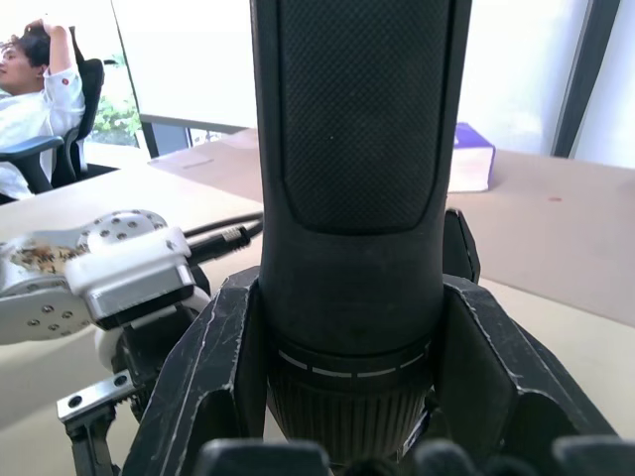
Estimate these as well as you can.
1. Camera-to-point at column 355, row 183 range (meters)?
In camera coordinates, the point at column 355, row 183 has a depth of 0.061 meters.
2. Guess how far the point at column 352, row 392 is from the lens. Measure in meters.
From the viewpoint of this photo, the point at column 352, row 392 is 0.075 meters away.
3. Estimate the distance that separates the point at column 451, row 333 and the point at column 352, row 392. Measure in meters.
The point at column 352, row 392 lies at a distance from the point at column 451, row 333 of about 0.023 meters.
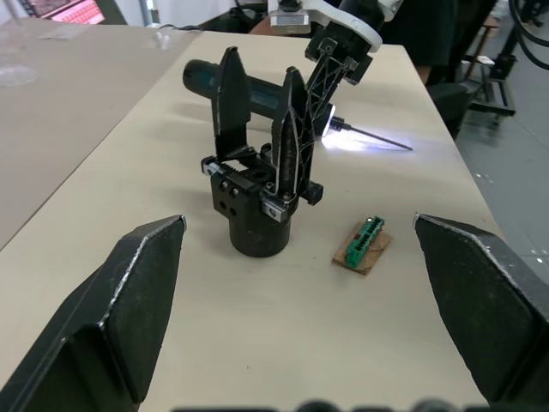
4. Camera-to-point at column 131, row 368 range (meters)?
In camera coordinates, the point at column 131, row 368 has a depth of 0.064 meters.
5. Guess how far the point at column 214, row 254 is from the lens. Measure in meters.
From the viewpoint of this photo, the point at column 214, row 254 is 0.253 meters away.
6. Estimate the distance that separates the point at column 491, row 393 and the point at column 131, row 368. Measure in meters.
The point at column 131, row 368 lies at a distance from the point at column 491, row 393 of about 0.074 meters.
